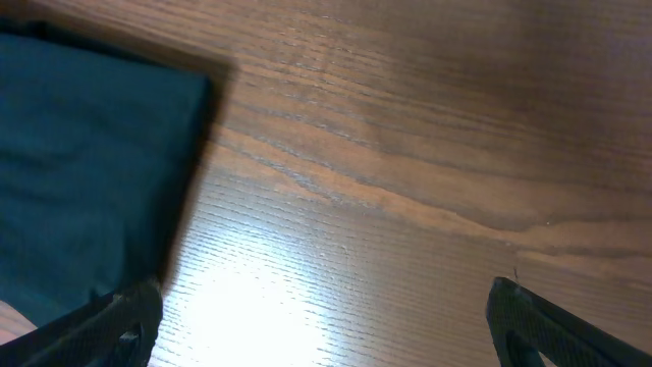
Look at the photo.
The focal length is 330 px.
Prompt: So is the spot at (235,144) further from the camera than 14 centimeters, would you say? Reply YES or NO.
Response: YES

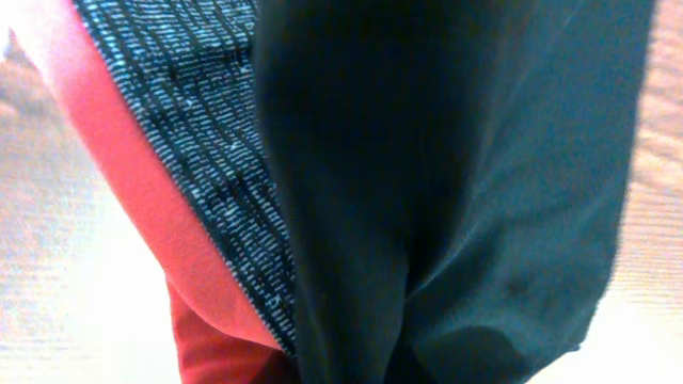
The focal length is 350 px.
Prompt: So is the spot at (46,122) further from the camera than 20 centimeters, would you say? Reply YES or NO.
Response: NO

